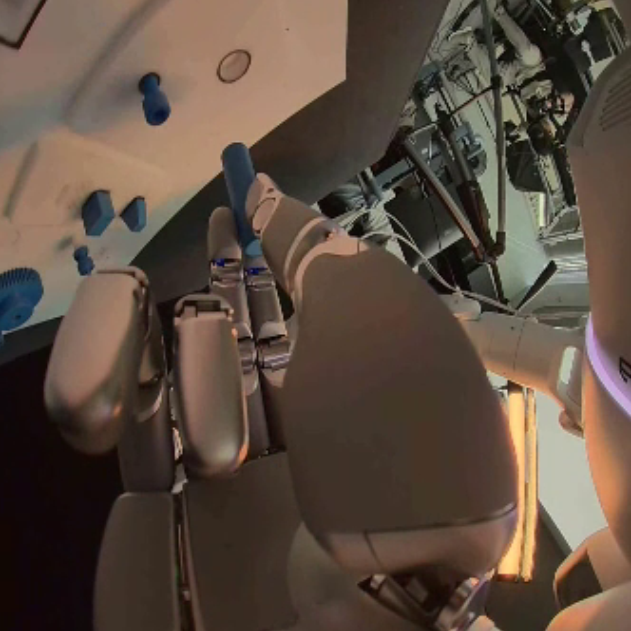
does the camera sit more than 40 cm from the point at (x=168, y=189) No.
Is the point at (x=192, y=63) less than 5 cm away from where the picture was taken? No.
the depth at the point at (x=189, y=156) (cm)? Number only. 17.7
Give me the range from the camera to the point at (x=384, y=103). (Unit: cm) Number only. 31.3
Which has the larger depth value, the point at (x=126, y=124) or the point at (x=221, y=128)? point at (x=221, y=128)
